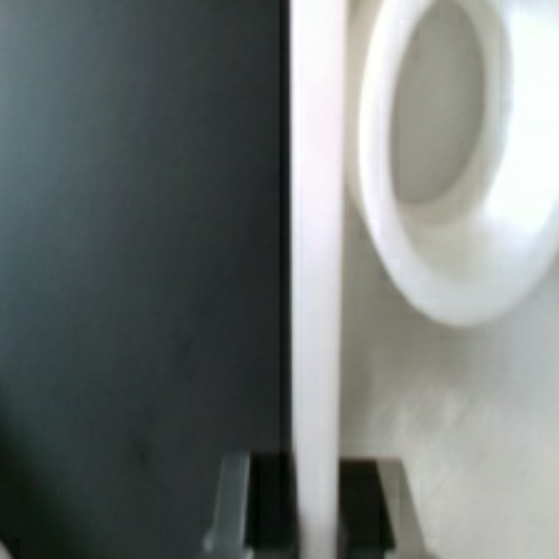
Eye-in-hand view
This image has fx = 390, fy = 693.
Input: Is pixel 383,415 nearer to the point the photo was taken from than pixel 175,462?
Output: Yep
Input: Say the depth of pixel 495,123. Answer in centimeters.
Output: Approx. 7.1 cm
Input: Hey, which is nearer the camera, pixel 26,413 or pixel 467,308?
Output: Pixel 467,308
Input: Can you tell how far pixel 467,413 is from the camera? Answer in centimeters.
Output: Approx. 8.2 cm
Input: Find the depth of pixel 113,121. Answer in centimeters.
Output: Approx. 9.9 cm
